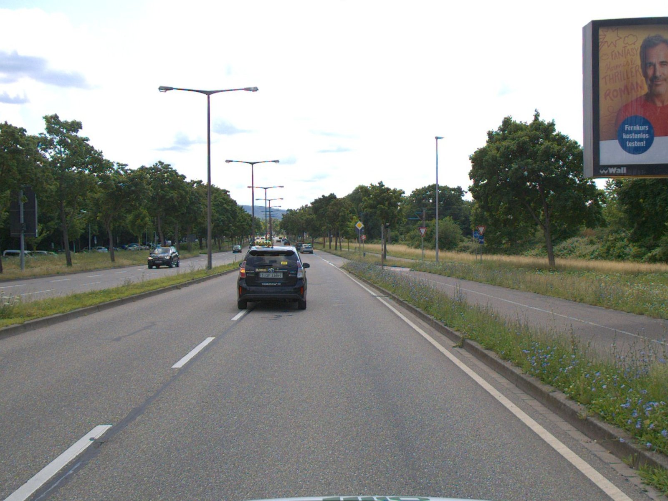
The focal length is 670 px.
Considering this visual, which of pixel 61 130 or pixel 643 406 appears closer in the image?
pixel 643 406

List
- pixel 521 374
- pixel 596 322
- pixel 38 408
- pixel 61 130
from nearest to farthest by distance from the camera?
pixel 38 408 < pixel 521 374 < pixel 596 322 < pixel 61 130

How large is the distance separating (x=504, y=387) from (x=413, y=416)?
1.78 meters

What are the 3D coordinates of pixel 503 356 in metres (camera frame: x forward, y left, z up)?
(8.98, -2.26, -1.35)

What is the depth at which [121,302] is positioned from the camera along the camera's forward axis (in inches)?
698

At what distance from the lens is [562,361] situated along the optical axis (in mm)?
7417

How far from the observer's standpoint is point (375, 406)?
6.67 m

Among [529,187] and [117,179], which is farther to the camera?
[117,179]

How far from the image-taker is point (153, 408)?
6.56m

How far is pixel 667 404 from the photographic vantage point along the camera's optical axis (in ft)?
16.9

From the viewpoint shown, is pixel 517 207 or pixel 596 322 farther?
pixel 517 207

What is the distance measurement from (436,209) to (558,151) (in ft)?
36.4

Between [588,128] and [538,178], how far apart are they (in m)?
43.3

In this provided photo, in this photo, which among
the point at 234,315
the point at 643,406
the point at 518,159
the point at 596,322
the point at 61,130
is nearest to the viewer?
the point at 643,406

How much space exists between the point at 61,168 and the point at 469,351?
47.2m

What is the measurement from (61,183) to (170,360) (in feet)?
147

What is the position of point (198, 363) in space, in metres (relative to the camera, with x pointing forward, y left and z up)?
(9.09, 1.83, -1.44)

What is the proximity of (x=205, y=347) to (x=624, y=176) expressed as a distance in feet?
27.8

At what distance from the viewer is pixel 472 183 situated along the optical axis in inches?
1959

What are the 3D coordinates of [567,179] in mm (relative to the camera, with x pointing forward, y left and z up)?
(51906, -18023, 5218)

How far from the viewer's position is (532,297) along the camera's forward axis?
59.8 ft

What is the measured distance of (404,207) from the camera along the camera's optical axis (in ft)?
233

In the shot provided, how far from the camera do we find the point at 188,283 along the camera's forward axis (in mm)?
26987
